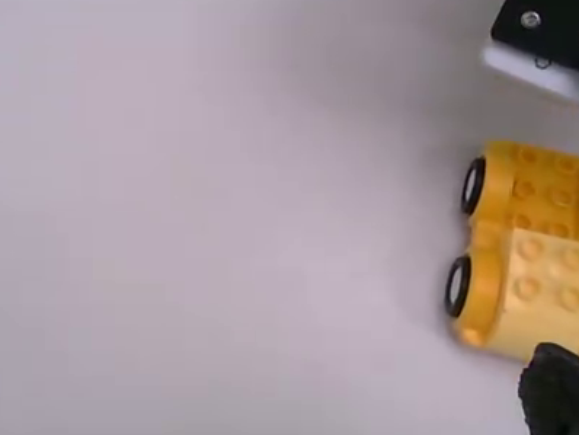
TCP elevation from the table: 169 mm
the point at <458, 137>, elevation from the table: 0 mm
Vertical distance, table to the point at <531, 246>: 38 mm
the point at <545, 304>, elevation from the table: 37 mm
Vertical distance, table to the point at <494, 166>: 25 mm
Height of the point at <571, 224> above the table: 20 mm
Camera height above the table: 270 mm
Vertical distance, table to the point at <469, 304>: 26 mm
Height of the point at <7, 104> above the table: 0 mm
